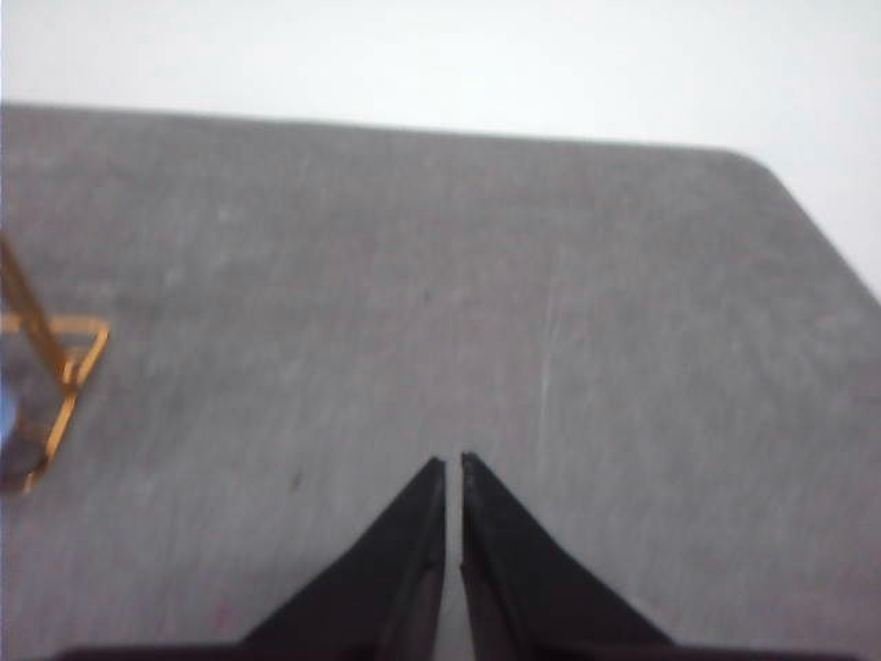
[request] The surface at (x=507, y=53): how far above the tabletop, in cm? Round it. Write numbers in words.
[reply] nine centimetres
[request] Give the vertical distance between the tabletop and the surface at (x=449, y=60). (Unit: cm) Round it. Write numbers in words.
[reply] eight centimetres
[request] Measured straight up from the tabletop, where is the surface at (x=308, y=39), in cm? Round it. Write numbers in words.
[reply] eight centimetres
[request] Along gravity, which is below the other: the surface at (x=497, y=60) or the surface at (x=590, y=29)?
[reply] the surface at (x=497, y=60)
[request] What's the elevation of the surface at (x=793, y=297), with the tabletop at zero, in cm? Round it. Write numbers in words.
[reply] zero centimetres
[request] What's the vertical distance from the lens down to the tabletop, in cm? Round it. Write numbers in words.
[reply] thirty centimetres
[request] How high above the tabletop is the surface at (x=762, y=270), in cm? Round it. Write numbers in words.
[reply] zero centimetres
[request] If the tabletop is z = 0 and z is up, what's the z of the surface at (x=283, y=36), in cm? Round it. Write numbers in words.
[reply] eight centimetres
